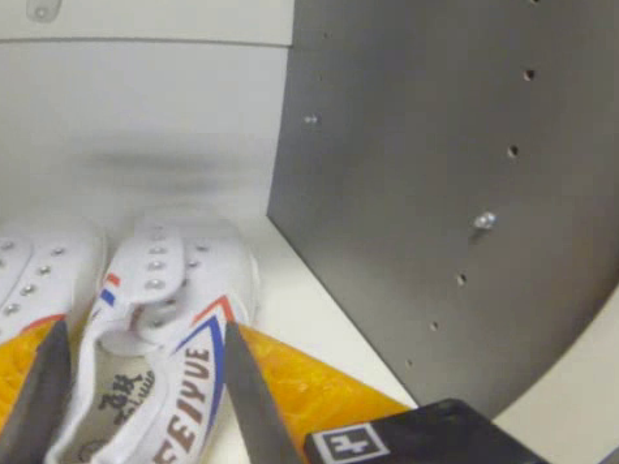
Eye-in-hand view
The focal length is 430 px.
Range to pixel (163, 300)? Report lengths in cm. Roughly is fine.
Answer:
17 cm
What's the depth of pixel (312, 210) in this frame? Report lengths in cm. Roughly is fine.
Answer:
28 cm
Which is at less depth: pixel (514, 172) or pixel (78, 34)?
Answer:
pixel (514, 172)
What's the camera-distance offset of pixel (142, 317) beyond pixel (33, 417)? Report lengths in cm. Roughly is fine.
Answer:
8 cm
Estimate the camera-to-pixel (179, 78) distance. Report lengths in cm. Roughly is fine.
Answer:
26 cm
